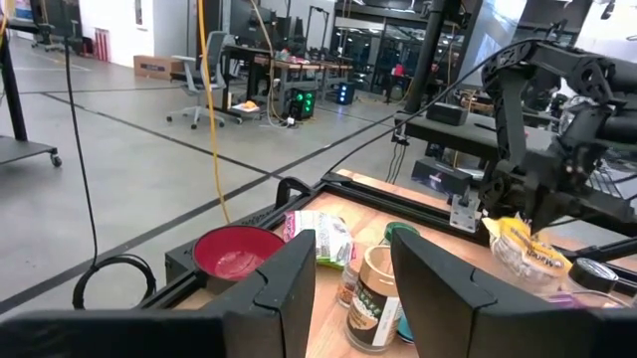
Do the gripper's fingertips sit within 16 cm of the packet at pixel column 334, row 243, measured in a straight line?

no

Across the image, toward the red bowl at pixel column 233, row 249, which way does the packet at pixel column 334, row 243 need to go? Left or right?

left

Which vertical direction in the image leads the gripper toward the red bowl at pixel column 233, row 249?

down

